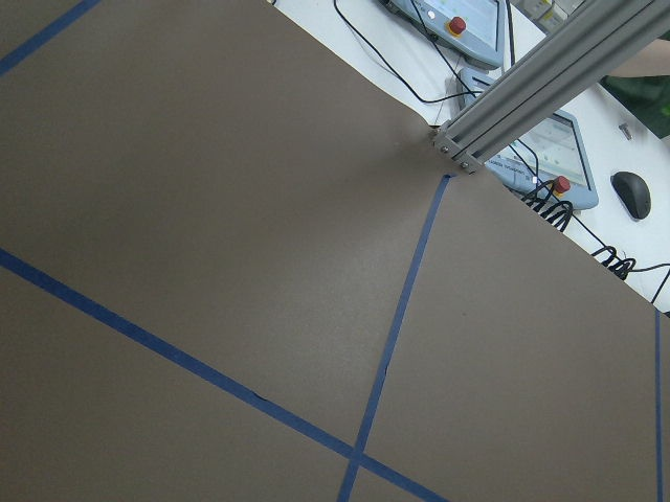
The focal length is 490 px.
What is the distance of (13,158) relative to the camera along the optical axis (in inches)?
14.07

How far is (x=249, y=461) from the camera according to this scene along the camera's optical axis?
357 millimetres

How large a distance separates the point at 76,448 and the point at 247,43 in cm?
41.0

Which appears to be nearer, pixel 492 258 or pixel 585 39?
pixel 585 39

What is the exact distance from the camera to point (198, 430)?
13.71 inches

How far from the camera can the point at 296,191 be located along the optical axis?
1.551ft

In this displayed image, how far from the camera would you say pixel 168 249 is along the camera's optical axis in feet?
1.275

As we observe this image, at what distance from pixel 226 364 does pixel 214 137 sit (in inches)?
8.22

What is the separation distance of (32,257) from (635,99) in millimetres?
1397

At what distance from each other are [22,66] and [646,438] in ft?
2.497

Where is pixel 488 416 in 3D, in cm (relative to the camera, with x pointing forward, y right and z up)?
(48.3, 15.2, -16.2)

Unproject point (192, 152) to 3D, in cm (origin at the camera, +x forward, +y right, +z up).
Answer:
(43.3, -12.8, 9.1)

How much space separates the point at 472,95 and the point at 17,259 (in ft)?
2.346

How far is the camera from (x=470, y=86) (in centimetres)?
83.3

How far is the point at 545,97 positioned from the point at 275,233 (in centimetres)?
31.1

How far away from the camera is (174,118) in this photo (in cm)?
43.7

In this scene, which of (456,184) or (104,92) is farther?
(456,184)

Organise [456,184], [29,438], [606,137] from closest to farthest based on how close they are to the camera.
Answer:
[29,438], [456,184], [606,137]

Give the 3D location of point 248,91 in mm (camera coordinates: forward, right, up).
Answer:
(491, -88, 164)

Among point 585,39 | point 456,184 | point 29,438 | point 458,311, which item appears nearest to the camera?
point 29,438

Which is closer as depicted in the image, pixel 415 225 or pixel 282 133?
pixel 282 133

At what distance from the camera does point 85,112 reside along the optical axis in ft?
1.308

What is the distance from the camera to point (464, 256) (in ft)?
1.818
